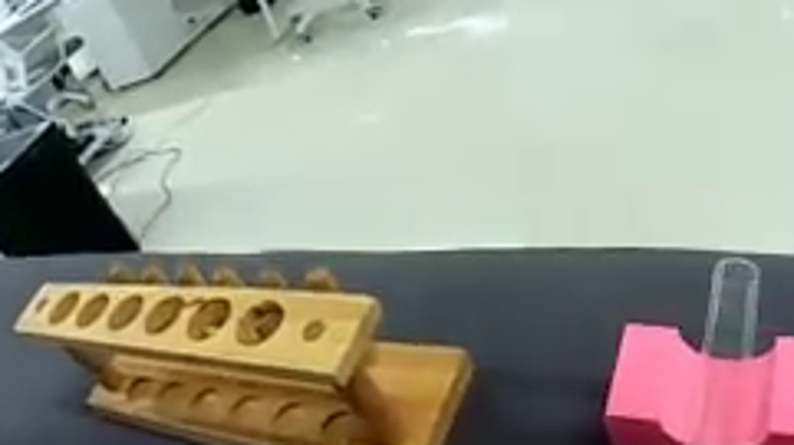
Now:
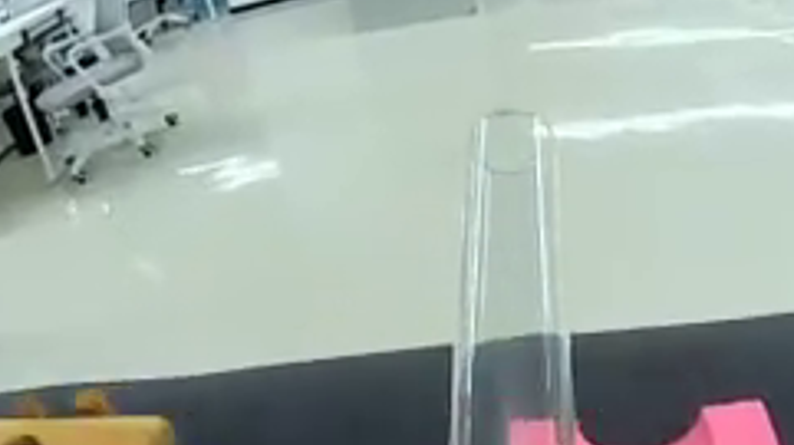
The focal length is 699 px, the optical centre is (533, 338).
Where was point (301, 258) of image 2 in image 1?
[523, 125]
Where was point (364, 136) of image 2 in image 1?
[592, 10]
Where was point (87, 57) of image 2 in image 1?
out of view
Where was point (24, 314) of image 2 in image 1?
[246, 163]
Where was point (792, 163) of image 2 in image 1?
out of view
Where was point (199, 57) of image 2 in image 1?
out of view
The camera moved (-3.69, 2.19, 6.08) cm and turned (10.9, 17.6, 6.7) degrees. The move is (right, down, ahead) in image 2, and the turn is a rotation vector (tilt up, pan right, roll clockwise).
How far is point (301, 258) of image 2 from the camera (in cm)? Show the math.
Same point in image 1: (523, 125)
Lens distortion: too large to triangulate
Depth: about 185.8 cm
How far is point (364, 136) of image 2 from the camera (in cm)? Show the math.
Same point in image 1: (592, 10)
Lens distortion: too large to triangulate
Depth: about 243.8 cm
